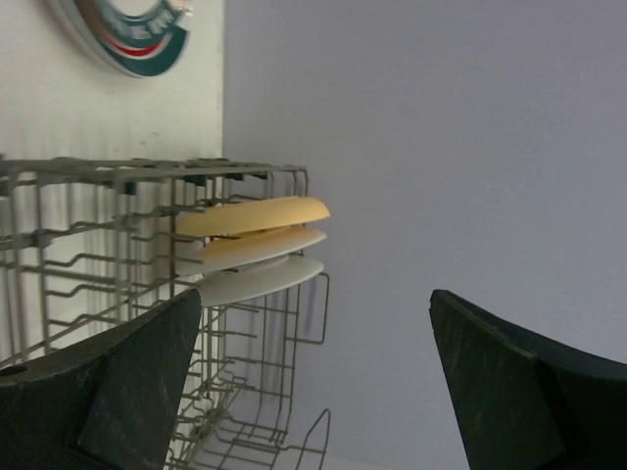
Please compute the straight-line distance between the spot at column 55, row 58 and the spot at column 46, row 45. [cm] Number only. 1.1
Please compute the straight-line distance between the spot at column 161, row 296 and the spot at column 172, row 446. [cm] Number only. 26.3
Please compute the straight-line distance between the spot at column 603, row 224 and the spot at column 238, row 349. [cm] Number only. 63.5
Next: the spot at column 603, row 224 or the spot at column 48, row 372, which is closer to the camera? spot at column 48, row 372
If I'm looking through this camera, how far away is the spot at column 238, row 349 in cm? Number only. 72.9
Need the farther of the spot at column 172, row 446 and the spot at column 55, row 58 from the camera. spot at column 172, row 446
Can you tell if the spot at column 161, row 296 is more than 30 cm away from the camera? (yes/no) yes
